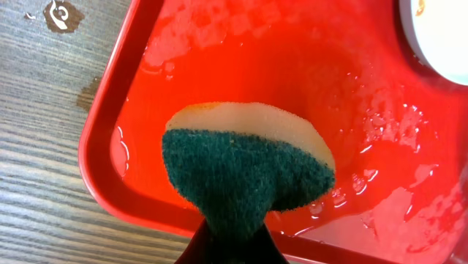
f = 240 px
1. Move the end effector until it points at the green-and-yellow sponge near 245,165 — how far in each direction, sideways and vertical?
Right by 0.4 cm, up by 3.4 cm
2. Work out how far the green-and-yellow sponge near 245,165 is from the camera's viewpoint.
6.8 cm
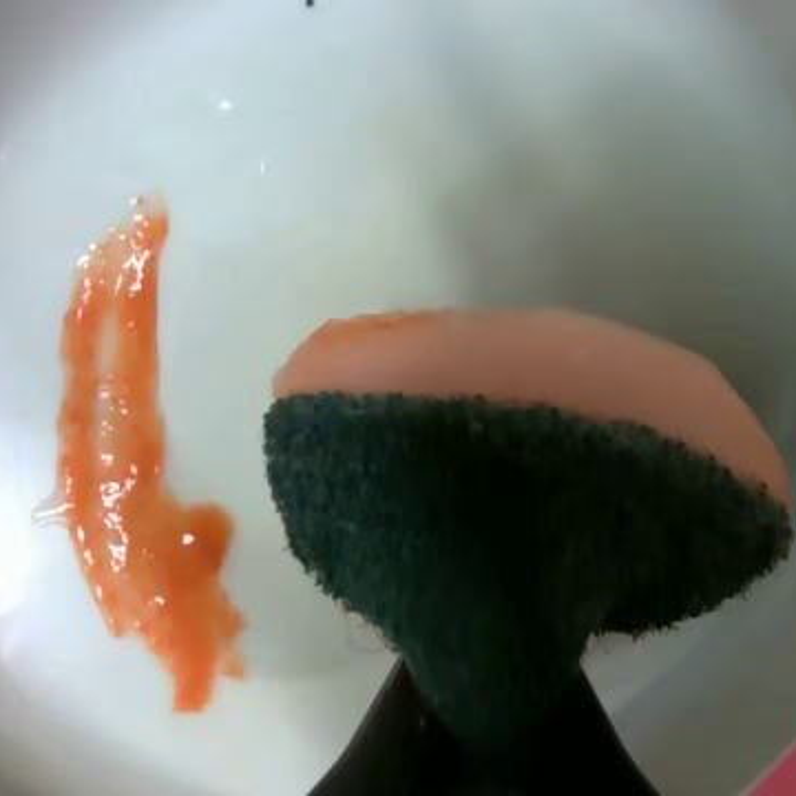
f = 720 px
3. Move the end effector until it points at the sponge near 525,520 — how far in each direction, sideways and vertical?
Right by 0.4 cm, up by 3.2 cm
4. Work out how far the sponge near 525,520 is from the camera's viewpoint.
6.9 cm
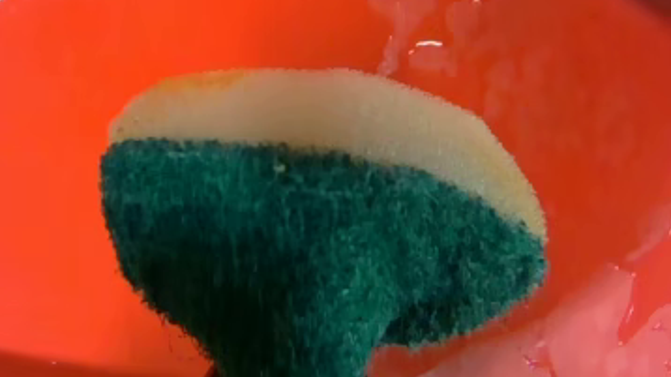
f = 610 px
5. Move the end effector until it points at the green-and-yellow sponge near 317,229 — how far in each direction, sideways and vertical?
Right by 0.4 cm, up by 3.4 cm
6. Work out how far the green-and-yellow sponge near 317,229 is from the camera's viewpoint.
6.9 cm
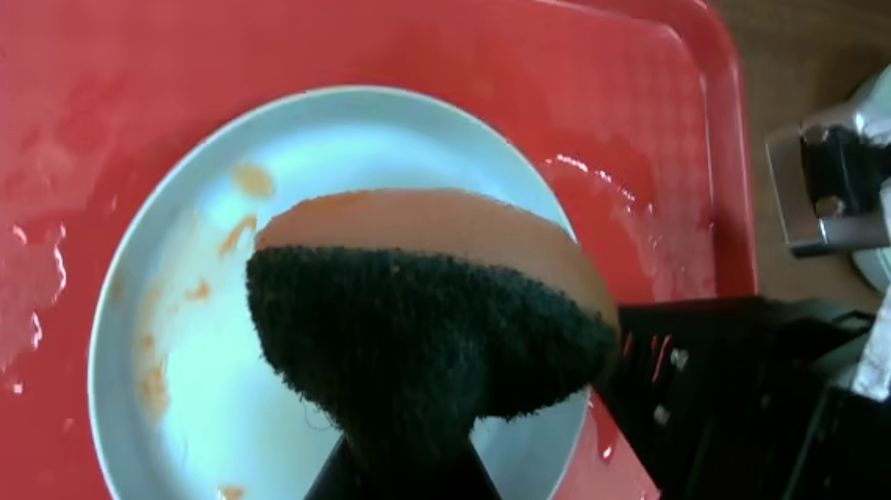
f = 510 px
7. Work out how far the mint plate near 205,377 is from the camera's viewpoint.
16.8 cm
